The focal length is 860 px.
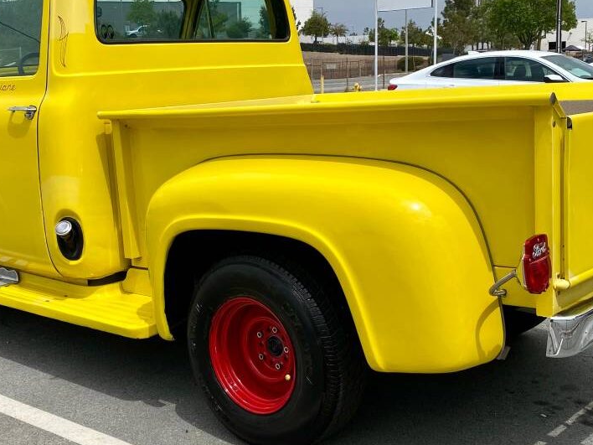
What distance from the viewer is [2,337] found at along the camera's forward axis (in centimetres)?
529

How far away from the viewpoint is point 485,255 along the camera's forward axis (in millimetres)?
3089

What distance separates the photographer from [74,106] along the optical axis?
4172 mm

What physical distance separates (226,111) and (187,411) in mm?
1512

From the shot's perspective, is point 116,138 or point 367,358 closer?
point 367,358

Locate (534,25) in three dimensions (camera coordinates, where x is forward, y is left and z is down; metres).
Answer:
(71.91, -19.74, -16.31)

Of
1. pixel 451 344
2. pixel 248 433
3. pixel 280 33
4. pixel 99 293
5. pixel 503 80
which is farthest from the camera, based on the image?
pixel 503 80

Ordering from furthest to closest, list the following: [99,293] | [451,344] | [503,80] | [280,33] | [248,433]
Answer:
[503,80] > [280,33] > [99,293] > [248,433] > [451,344]

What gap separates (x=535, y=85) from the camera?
391 cm

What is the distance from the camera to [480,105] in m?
2.84

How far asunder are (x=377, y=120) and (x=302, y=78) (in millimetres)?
2470

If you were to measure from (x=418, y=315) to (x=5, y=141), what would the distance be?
8.24 feet

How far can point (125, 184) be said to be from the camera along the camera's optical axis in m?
4.11

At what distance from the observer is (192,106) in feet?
14.7

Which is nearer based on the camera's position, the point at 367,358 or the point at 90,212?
the point at 367,358

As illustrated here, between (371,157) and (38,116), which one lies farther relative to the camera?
(38,116)

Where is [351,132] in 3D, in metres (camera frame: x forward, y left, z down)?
(3.26, -0.21, -0.34)

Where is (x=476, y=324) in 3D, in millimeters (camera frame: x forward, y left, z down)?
(3045, -632, 358)

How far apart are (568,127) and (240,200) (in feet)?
4.08

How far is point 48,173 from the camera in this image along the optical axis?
13.7 feet

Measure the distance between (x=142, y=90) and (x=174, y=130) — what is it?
0.80 metres

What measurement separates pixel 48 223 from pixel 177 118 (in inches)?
39.8

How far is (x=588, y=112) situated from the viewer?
3.34 metres
